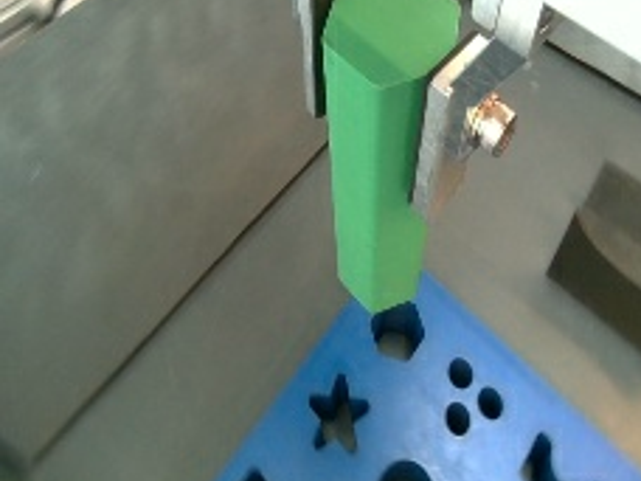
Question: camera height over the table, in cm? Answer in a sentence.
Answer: The camera is at 37.1 centimeters.

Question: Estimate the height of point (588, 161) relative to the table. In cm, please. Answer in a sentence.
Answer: Its height is 0.0 centimeters.

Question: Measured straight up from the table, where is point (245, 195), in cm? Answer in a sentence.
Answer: It's 2.4 centimeters up.

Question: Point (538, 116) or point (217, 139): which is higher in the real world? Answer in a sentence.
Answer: Point (217, 139) is higher.

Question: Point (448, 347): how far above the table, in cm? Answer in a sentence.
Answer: It's 4.8 centimeters up.

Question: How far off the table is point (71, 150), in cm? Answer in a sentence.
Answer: Its height is 14.0 centimeters.

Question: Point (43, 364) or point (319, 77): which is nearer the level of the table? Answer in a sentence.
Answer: It's point (43, 364).

